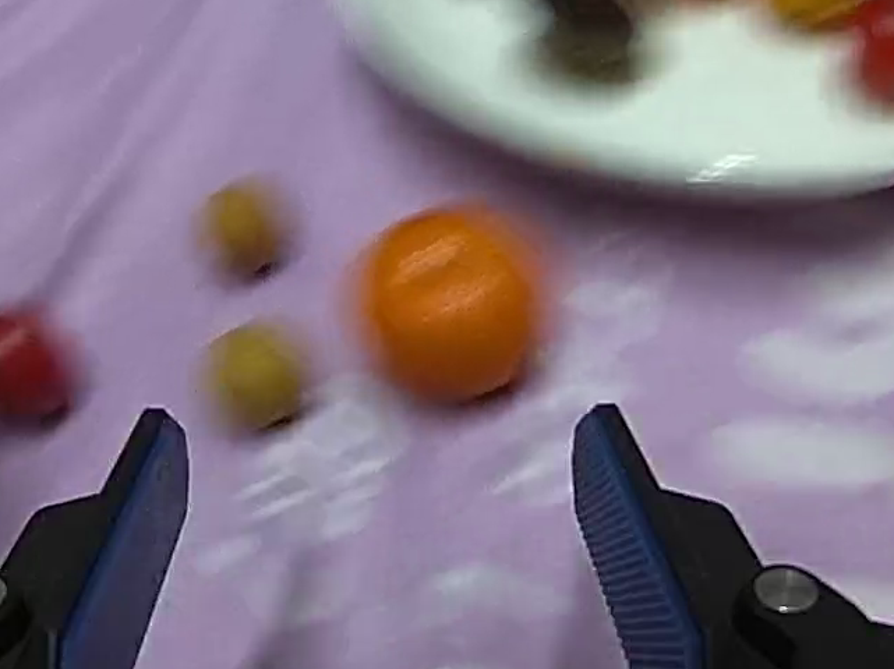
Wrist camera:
In relation to the red fruit at (x=16, y=361), is the large orange at (x=447, y=301) right or left in the image? Return JSON.

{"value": "right"}

In terms of width, is the large orange at (x=447, y=301) larger than 90 millimeters? Return JSON.

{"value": false}

